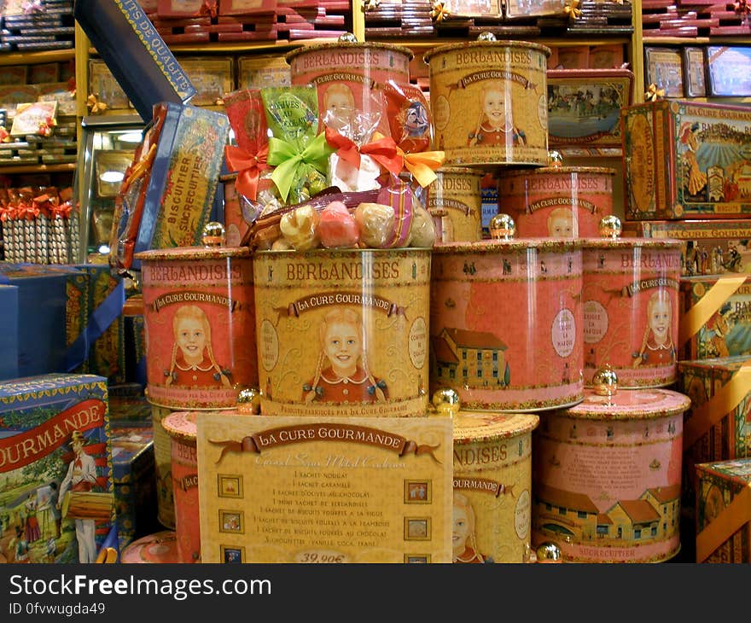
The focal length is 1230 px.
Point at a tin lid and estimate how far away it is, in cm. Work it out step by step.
Location: (509, 245)
Endpoints: (433, 248), (579, 243)
Apparent size = √((579 − 433)² + (248 − 243)²) = 146 px
Real size ≈ 16.4 cm
Depth = focal length × real size / apparent size = 1230 × 16.4 / 146 = 138.2 cm
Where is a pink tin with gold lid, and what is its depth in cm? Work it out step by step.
Location: (509, 323)
Endpoints: (495, 217), (519, 410)
Apparent size = √((519 − 495)² + (410 − 217)²) = 194 px
Real size ≈ 21.9 cm
Depth = focal length × real size / apparent size = 1230 × 21.9 / 194 = 138.9 cm
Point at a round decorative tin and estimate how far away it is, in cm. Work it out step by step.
Location: (342, 332)
Endpoints: (257, 328), (426, 334)
Apparent size = √((426 − 257)² + (334 − 328)²) = 169 px
Real size ≈ 17.3 cm
Depth = focal length × real size / apparent size = 1230 × 17.3 / 169 = 125.9 cm
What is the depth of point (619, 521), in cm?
144.3
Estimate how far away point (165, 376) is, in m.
1.41
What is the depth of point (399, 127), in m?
1.38
